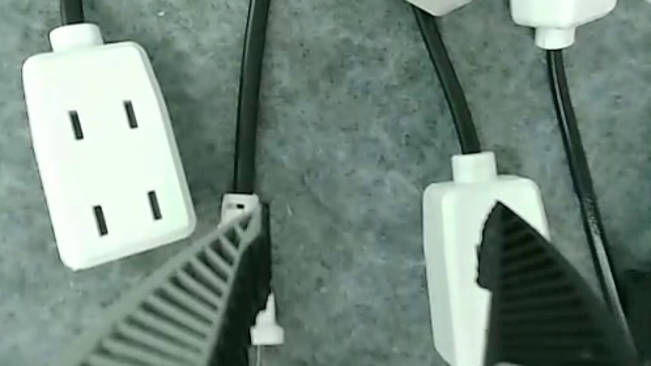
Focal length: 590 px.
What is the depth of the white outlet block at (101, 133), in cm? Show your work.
True span ~ 5.0 cm
Edges: (79, 42), (132, 254)
Apparent span = sqrt((132 - 79)**2 + (254 - 42)**2) = 219 px
Distance from the camera = focal length * true span / apparent span = 590 * 5.0 / 219 = 13.5 cm
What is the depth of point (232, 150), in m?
0.164
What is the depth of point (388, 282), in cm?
16.9
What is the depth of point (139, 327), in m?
0.086
